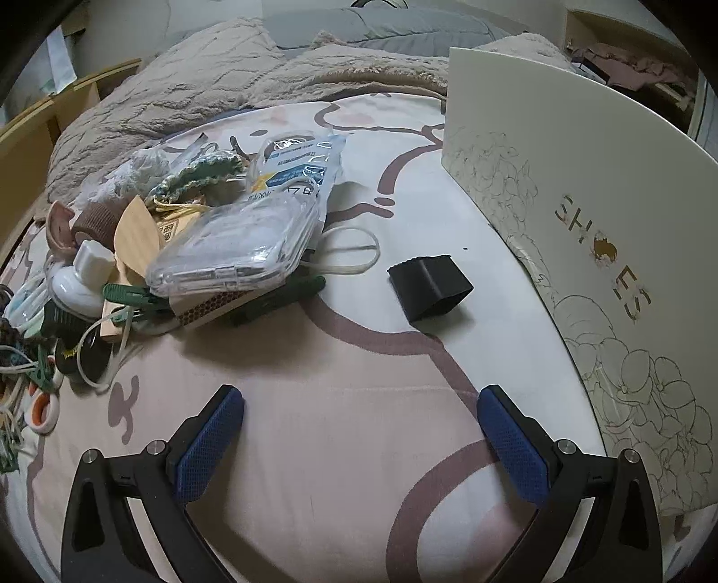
Left/right direction to push the small black box located at [431, 287] to the white shoe box located at [584, 233]: right.
The small black box located at [431, 287], compared to the printed packet, appears on the right side in the image.
Pushing the printed packet to the white shoe box located at [584, 233] moves it, in depth from the camera, closer
Sliding the small black box located at [431, 287] over to the printed packet would move it in the image in this vertical direction: up.
